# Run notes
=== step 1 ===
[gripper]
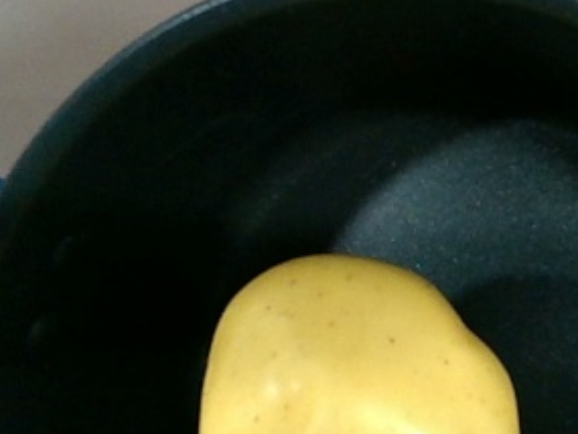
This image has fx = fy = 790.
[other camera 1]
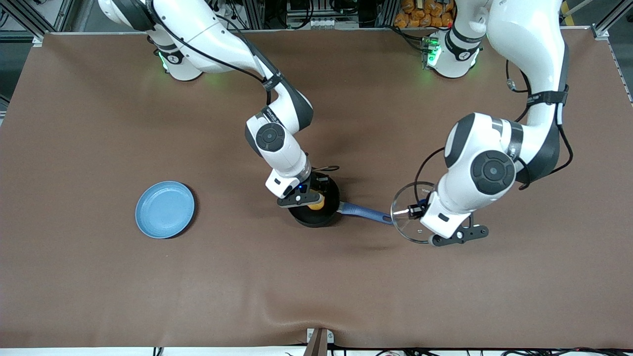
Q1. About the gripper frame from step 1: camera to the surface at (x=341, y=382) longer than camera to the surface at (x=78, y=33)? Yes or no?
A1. No

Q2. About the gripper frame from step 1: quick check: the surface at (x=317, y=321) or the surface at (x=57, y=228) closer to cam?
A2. surface at (x=317, y=321)

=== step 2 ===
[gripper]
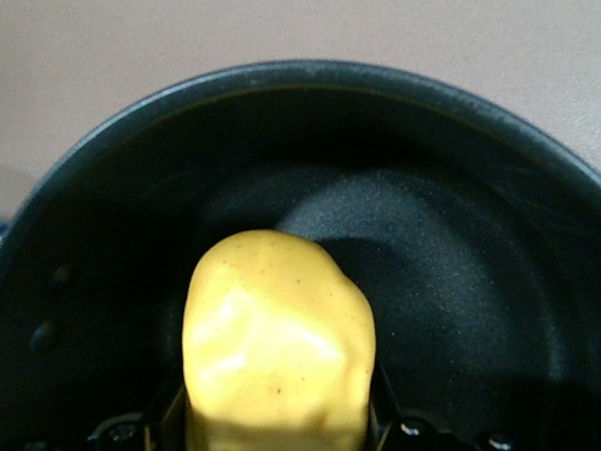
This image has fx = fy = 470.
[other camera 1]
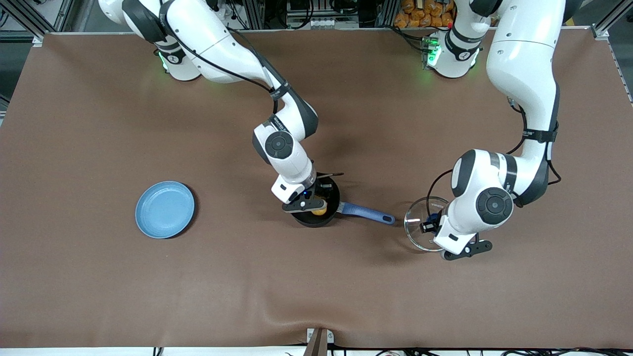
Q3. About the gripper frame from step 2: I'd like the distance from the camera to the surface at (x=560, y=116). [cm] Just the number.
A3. 15.7

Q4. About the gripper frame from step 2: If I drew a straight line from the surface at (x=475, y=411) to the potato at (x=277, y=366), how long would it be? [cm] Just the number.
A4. 8.4

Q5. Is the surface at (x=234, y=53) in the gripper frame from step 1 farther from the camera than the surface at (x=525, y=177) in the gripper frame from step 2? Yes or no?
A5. Yes

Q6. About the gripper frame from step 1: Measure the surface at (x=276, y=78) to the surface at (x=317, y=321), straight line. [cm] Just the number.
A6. 5.6

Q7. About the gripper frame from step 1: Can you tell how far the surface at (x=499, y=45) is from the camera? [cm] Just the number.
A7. 13.8

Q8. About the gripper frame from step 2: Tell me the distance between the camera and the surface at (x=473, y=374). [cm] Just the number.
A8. 16.7

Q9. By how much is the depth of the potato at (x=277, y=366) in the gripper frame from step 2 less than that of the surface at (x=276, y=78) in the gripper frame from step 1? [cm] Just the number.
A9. 3.6

